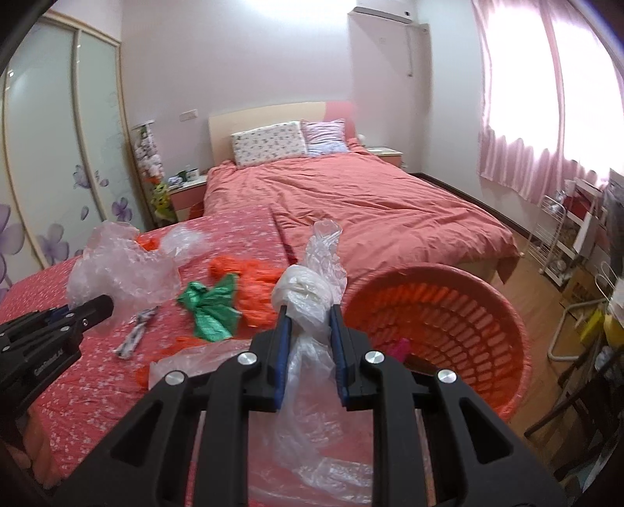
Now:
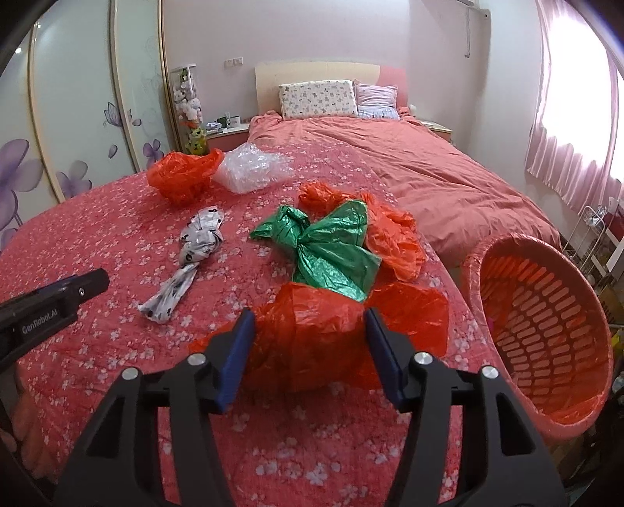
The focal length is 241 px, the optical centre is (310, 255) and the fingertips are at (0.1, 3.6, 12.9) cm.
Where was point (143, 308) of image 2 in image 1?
[116, 351]
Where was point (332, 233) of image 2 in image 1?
[215, 298]
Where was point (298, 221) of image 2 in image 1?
[199, 291]
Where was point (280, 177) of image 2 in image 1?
[200, 252]
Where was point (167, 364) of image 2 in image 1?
[131, 381]
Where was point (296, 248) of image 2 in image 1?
[194, 311]
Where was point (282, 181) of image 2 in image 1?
[202, 255]
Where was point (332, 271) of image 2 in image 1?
[213, 323]
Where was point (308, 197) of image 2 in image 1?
[213, 269]
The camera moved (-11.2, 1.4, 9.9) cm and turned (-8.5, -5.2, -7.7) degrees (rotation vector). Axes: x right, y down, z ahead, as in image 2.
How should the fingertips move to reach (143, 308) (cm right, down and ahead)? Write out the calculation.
Match in image 1: (116, 351)
Lens distortion: too large to triangulate
Depth ≈ 15.8 cm
Right of the camera ≈ -13.6 cm
Down from the camera ≈ 4.3 cm
From the fingertips = (right, down, depth) - fingertips = (-13.6, 4.3, 15.8) - (0.1, 3.6, 12.9) = (-13.7, 0.7, 2.9) cm
Would the fingertips close on that exact spot? no
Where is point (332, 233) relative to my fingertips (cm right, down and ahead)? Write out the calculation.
Match in image 1: (215, 298)
Lens distortion: too large to triangulate
Depth ≈ 18.8 cm
Right of the camera = (x - centre x) × depth / focal length = (332 - 310) × 18.8 / 241 = 1.7 cm
Down from the camera = (y - centre y) × depth / focal length = (233 - 255) × 18.8 / 241 = -1.7 cm
From the fingertips = (right, down, depth) - fingertips = (1.7, -1.7, 18.8) - (0.1, 3.6, 12.9) = (1.6, -5.3, 5.9) cm
Would the fingertips close on that exact spot? no
